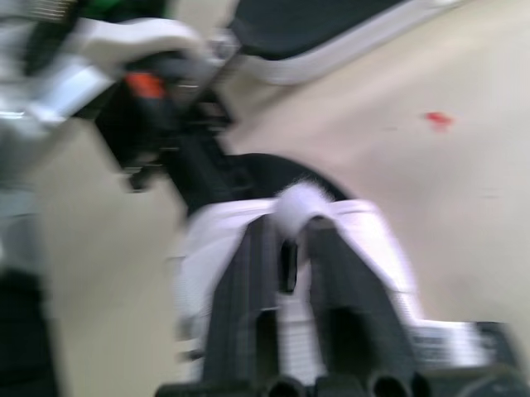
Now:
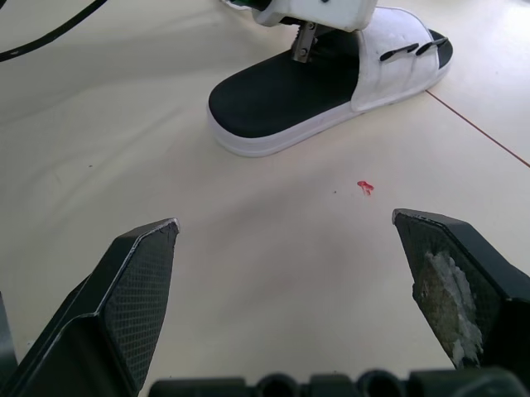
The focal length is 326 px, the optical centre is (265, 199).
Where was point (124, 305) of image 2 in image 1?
on the gripper
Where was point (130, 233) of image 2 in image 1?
on the gripper
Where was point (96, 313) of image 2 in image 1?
on the gripper
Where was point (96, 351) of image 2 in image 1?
on the gripper
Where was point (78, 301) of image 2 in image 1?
on the gripper
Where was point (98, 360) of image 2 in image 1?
on the gripper
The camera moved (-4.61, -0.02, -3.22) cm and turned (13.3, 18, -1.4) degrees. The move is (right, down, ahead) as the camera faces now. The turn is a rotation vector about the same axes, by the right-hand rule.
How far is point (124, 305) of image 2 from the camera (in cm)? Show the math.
In image 1: it moves with the camera, so can't triangulate
Depth by eye: about 6.6 cm
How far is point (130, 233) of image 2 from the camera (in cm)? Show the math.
In image 1: it moves with the camera, so can't triangulate
Depth by eye: about 8.2 cm
